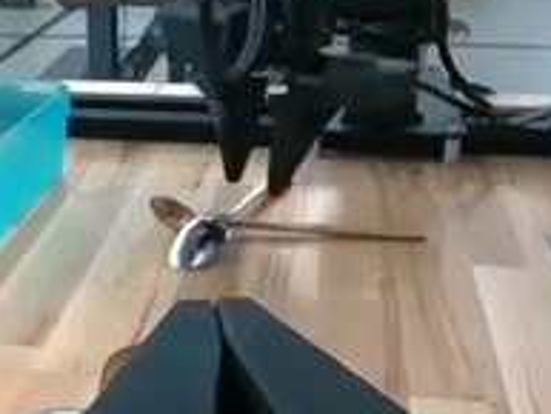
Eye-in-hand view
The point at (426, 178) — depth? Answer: 70.0 centimeters
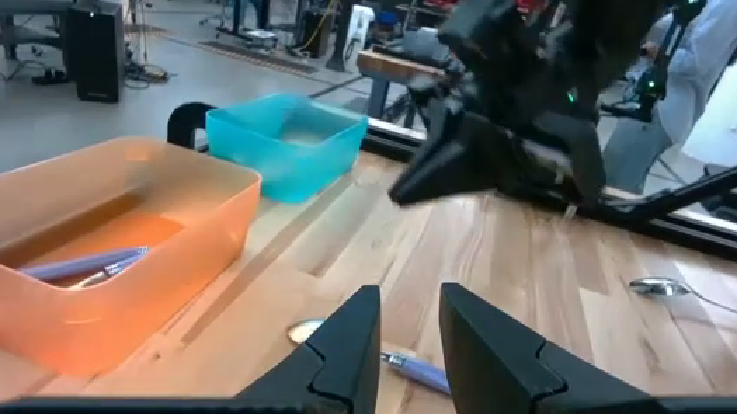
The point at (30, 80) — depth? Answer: 323.1 centimeters
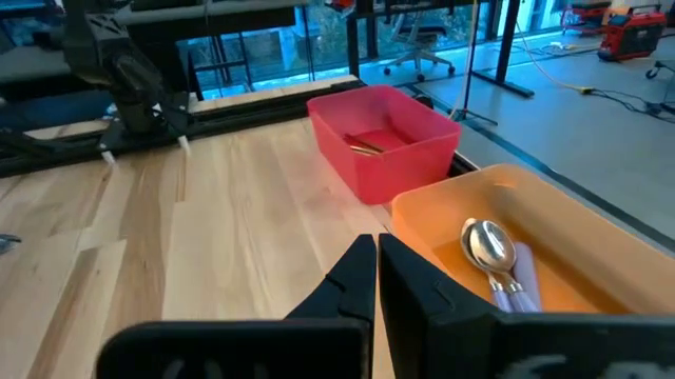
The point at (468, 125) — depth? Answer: 247.1 centimeters
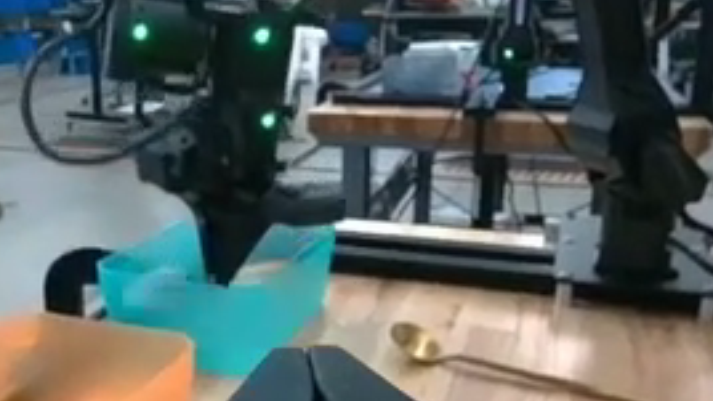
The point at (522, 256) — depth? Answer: 79.1 centimeters
